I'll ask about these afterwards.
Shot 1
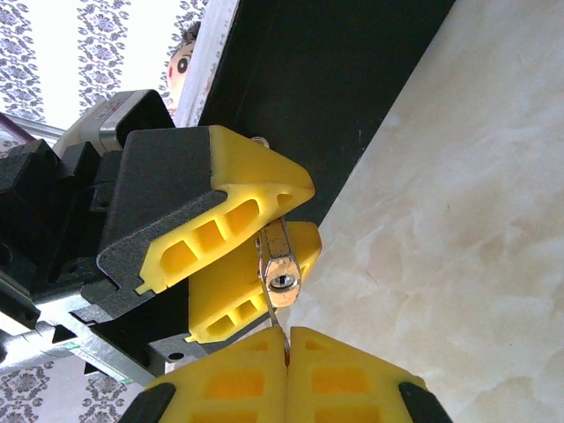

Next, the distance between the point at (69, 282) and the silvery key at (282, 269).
The estimated distance from the silvery key at (282, 269) to the point at (69, 282) is 5.9 centimeters.
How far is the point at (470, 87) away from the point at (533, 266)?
The real-world distance between the point at (470, 87) and the point at (533, 266) is approximately 7.2 centimeters.
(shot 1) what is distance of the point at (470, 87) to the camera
In camera coordinates, the point at (470, 87) has a depth of 13.1 centimeters.
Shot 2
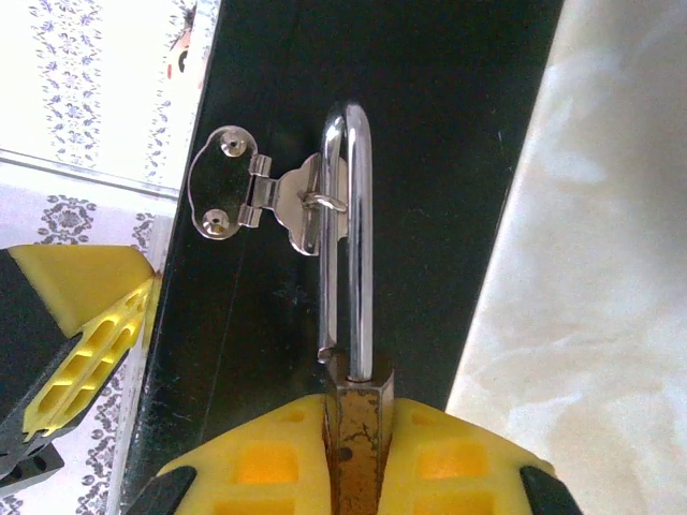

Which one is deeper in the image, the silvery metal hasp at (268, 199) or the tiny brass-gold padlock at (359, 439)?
Seen from the camera, of the tiny brass-gold padlock at (359, 439) and the silvery metal hasp at (268, 199) the further one is the silvery metal hasp.
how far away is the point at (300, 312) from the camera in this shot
The camera's distance to the point at (300, 312) comes out to 10.7 centimeters.
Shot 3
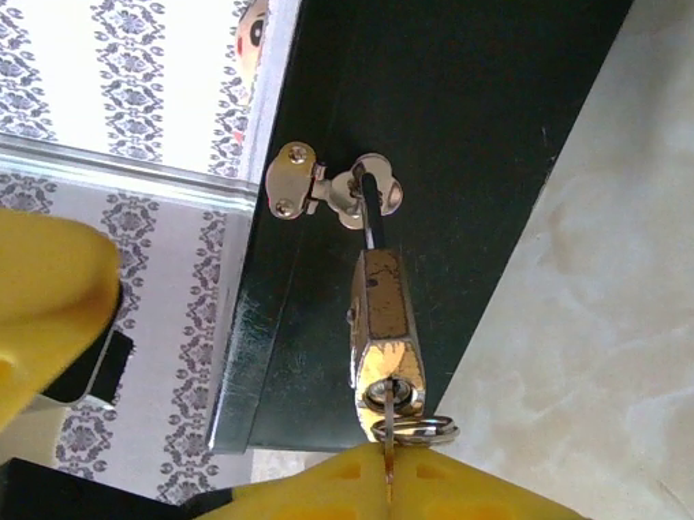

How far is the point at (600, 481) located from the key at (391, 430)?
The real-world distance between the point at (600, 481) and the key at (391, 430) is approximately 7.0 centimeters.
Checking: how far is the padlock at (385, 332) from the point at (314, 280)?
The padlock at (385, 332) and the point at (314, 280) sit about 8.2 centimeters from each other.
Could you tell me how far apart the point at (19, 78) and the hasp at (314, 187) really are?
In the real scene, the point at (19, 78) and the hasp at (314, 187) are separated by 65.9 centimeters, point to point.
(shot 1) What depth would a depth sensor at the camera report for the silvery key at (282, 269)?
In camera coordinates, the silvery key at (282, 269) has a depth of 10.9 centimeters.
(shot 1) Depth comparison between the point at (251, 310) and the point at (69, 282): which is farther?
Of the point at (251, 310) and the point at (69, 282), the more remote from the camera is the point at (251, 310).
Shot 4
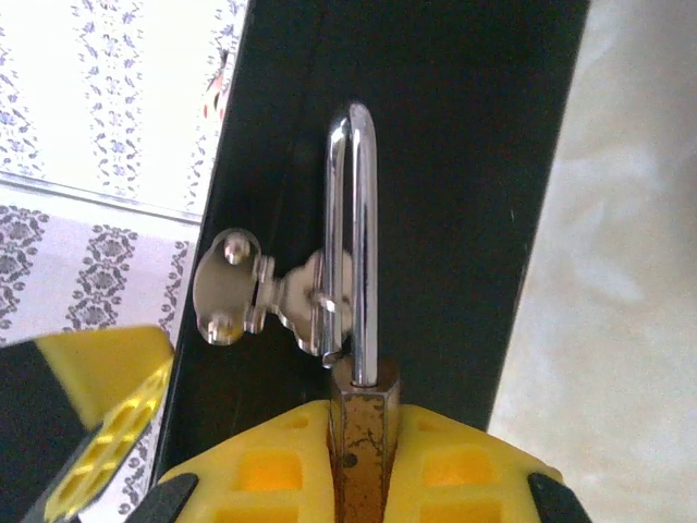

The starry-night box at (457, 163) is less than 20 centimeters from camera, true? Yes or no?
yes
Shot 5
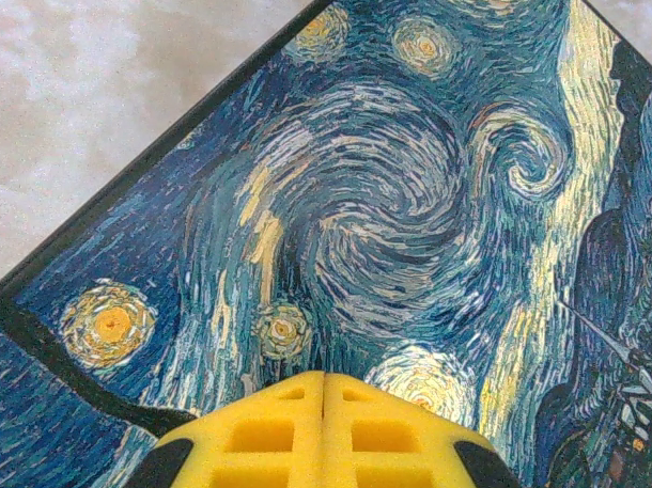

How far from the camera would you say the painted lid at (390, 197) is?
The painted lid at (390, 197) is at a depth of 11.2 centimeters.
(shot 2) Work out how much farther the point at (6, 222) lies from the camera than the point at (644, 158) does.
The range offset of the point at (6, 222) beyond the point at (644, 158) is 56.1 centimeters.
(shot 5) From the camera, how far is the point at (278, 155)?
Relative to the camera, the point at (278, 155) sits at a depth of 10.6 centimeters.
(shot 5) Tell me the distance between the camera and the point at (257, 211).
The point at (257, 211) lies at roughly 10.1 centimeters from the camera.
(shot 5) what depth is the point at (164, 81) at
From where the picture was taken, the point at (164, 81) is about 18.4 centimeters away.
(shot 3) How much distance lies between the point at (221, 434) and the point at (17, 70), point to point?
A straight line from the point at (221, 434) to the point at (17, 70) would be 62.8 centimeters long.
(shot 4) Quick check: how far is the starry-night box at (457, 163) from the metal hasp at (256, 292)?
A string stretched from the starry-night box at (457, 163) to the metal hasp at (256, 292) would measure 6.1 centimeters.
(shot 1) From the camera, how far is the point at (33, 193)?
Looking through the camera, the point at (33, 193) is about 10.1 centimeters away.
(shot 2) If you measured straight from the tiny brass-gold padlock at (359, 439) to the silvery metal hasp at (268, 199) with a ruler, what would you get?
The distance of the tiny brass-gold padlock at (359, 439) from the silvery metal hasp at (268, 199) is about 5.6 centimeters.
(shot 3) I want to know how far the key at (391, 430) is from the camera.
The key at (391, 430) is at a depth of 8.8 centimeters.
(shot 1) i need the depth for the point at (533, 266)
The z-distance from the camera to the point at (533, 266) is 9.7 centimeters.
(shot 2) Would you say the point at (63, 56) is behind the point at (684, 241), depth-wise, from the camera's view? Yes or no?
yes
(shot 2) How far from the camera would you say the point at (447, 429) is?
The point at (447, 429) has a depth from the camera of 7.5 centimeters.
